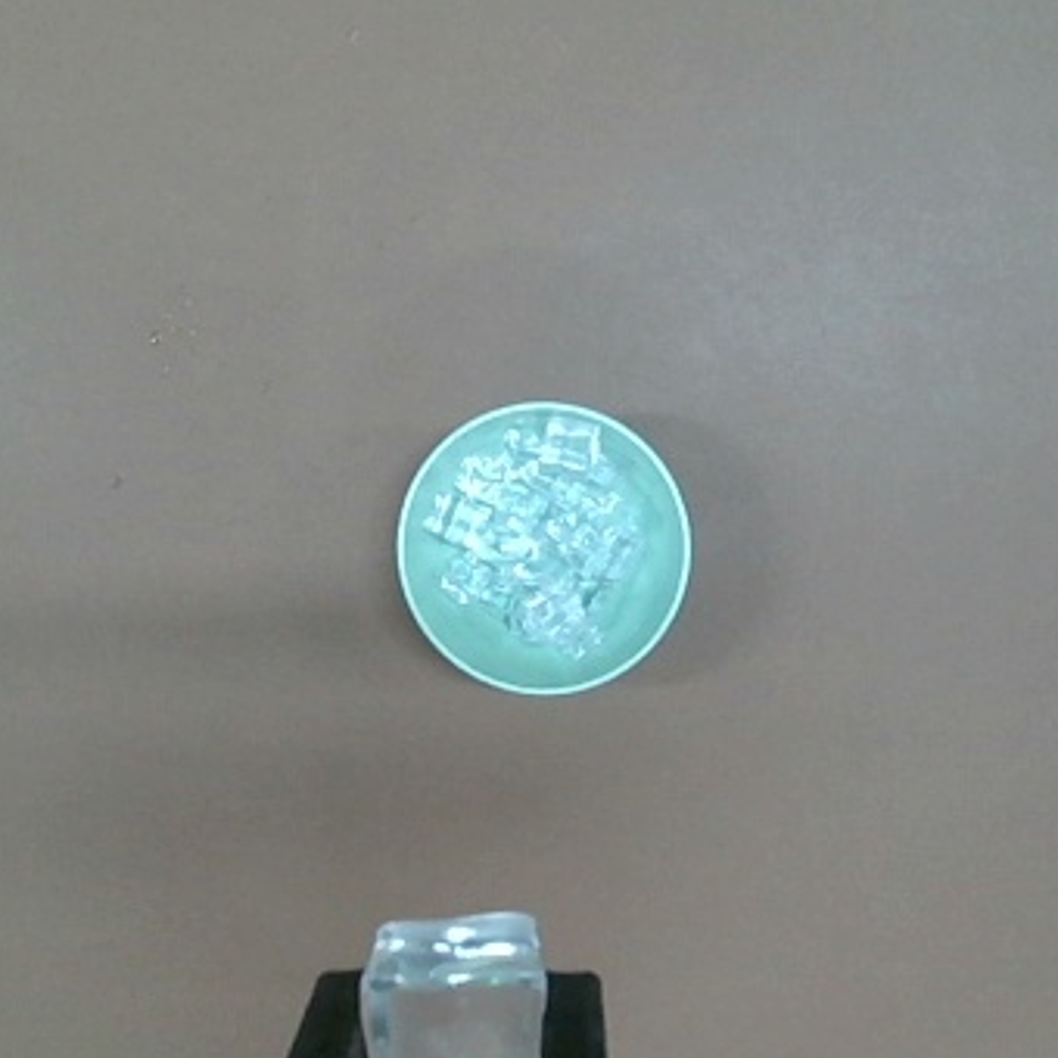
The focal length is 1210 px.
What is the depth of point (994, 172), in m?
0.560
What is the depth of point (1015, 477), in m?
0.580
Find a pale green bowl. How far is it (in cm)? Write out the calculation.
Pixel: (667, 555)
Edges: (396, 549), (692, 549)
Apparent span = 692 - 396 = 296 px
Real span ~ 13.7 cm
Distance from the camera = focal length * real span / apparent span = 1210 * 13.7 / 296 = 56.0 cm
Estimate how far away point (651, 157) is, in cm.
57.1
